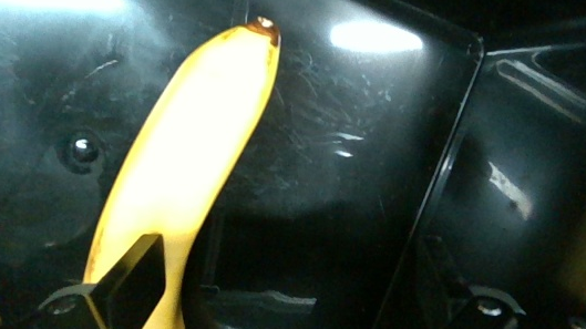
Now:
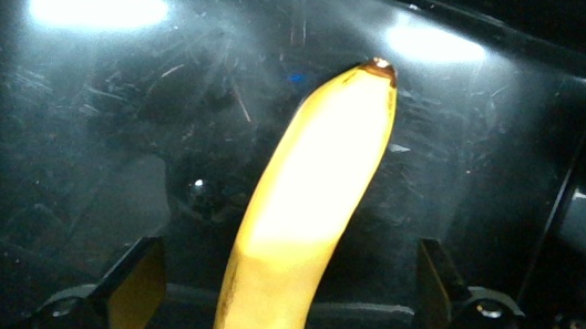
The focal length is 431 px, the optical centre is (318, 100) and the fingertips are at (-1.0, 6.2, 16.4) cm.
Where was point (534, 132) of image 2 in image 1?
[417, 101]
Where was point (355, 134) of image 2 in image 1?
[231, 88]
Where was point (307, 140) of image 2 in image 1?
[183, 93]
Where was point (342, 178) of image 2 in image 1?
[217, 132]
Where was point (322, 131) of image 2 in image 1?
[199, 84]
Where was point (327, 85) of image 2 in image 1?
[208, 41]
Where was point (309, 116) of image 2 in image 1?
[188, 71]
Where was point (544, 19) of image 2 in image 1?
out of view
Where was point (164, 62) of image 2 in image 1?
[44, 16]
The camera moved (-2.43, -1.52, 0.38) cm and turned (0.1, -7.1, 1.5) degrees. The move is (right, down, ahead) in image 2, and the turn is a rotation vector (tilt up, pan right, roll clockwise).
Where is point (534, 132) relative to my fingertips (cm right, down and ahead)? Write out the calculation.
In image 1: (417, 101)
Lens distortion: small
Without the rotation = (417, 101) rotated by (-0.1, 7.1, -1.5) degrees = (475, 98)
Disparity in x = 475 - 534 = -59 px
Pixels from centre = 475 - 318 = 157 px
Depth = (focal length × move right - pixels from centre × move ahead) / disparity = (431 × (-2.43) - 157 × 0.38) / (-59) = (-1047.33 - 59.66) / (-59) = -1106.99 / (-59) = 18.8 cm
Right of the camera = (x - centre x) × depth / focal length = (534 - 318) × 18.8 / 431 = 9.4 cm
Down from the camera = (y - centre y) × depth / focal length = (132 - 100) × 18.8 / 431 = 1.4 cm
From the fingertips = (right, down, depth) - fingertips = (9.4, 1.4, 18.8) - (-1.0, 6.2, 16.4) = (10.4, -4.8, 2.4) cm
Between the fingers? no
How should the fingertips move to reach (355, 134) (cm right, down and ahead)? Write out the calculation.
In image 1: (231, 88)
Lens distortion: small
Without the rotation = (231, 88) rotated by (-0.1, 7.1, -1.5) degrees = (285, 91)
Disparity in x = 285 - 355 = -70 px
Pixels from centre = 285 - 318 = -33 px
Depth = (focal length × move right - pixels from centre × move ahead) / disparity = (431 × (-2.43) - (-33) × 0.38) / (-70) = (-1047.33 - (-12.54)) / (-70) = -1034.79 / (-70) = 14.8 cm
Right of the camera = (x - centre x) × depth / focal length = (355 - 318) × 14.8 / 431 = 1.3 cm
Down from the camera = (y - centre y) × depth / focal length = (134 - 100) × 14.8 / 431 = 1.2 cm
From the fingertips = (right, down, depth) - fingertips = (1.3, 1.2, 14.8) - (-1.0, 6.2, 16.4) = (2.3, -5.0, -1.6) cm
Between the fingers? no
